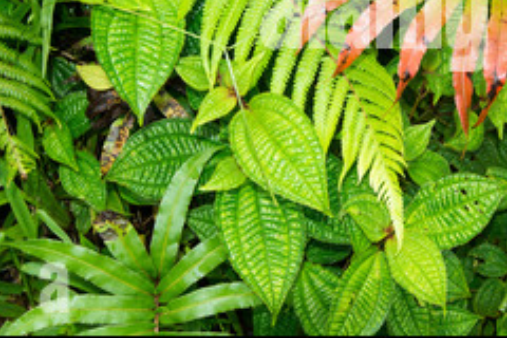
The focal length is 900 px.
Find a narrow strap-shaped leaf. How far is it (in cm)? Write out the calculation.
Pixel: (89, 267)
Opposite edges: (13, 243), (153, 290)
Size in the image = √((153 - 13)² + (290 - 243)²) = 148 px
Real size ≈ 12.9 cm
Depth = focal length · real size / size in the image = 900 · 12.9 / 148 = 78.4 cm
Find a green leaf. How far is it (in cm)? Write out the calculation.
Pixel: (83, 313)
Opposite edges: (1, 330), (153, 305)
Size in the image = √((153 - 1)² + (330 - 305)²) = 154 px
Real size ≈ 13.2 cm
Depth = focal length · real size / size in the image = 900 · 13.2 / 154 = 77.1 cm
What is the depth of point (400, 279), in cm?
77.2
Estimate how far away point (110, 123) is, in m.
0.863
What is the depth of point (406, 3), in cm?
74.0
